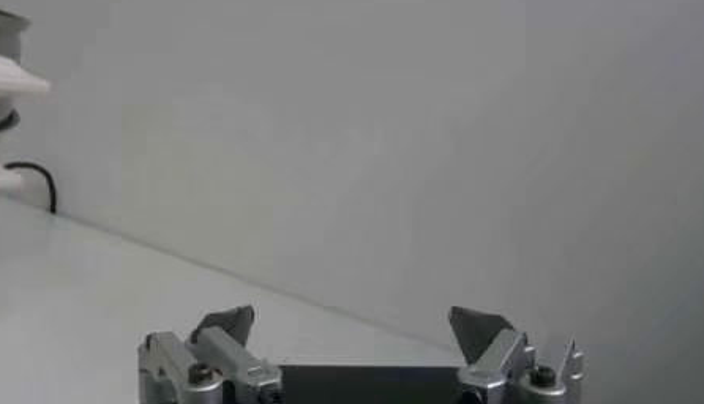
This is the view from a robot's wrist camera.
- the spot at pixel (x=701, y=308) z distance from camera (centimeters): 54.6
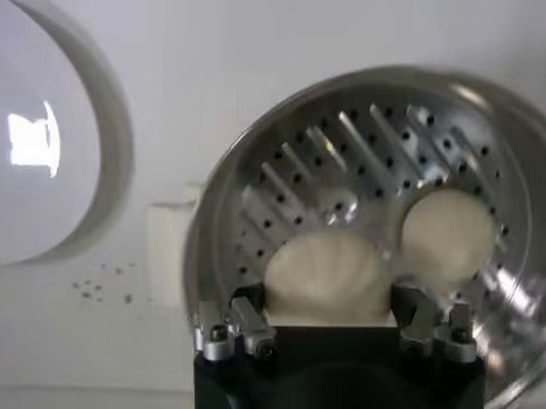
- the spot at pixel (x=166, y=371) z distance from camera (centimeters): 55.2
